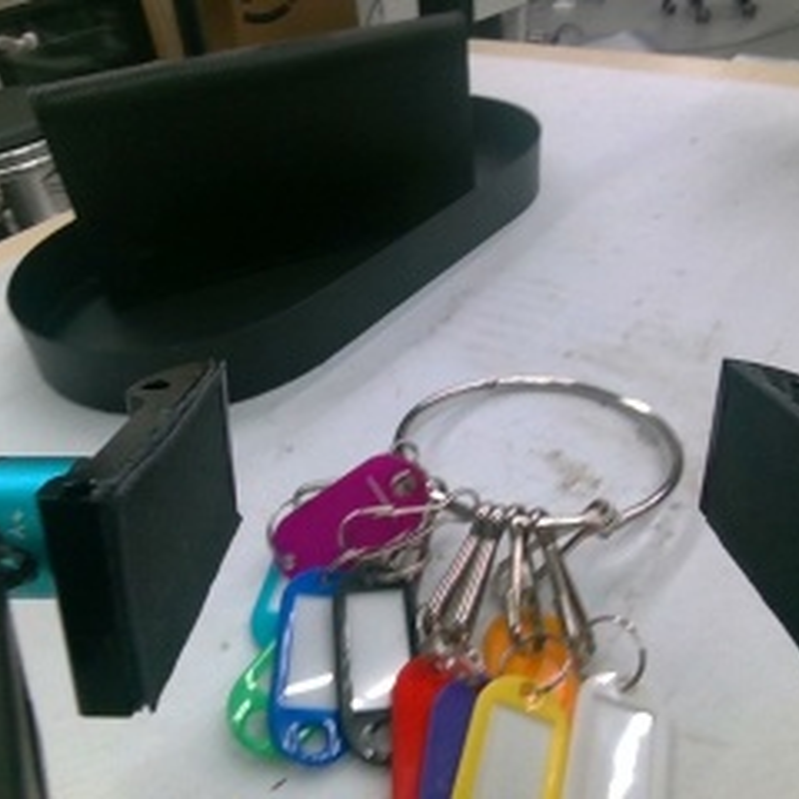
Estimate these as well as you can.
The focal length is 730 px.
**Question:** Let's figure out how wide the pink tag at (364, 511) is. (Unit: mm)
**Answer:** 20 mm

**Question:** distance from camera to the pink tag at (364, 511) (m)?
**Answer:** 0.195 m

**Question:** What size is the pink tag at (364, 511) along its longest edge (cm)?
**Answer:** 4.4 cm

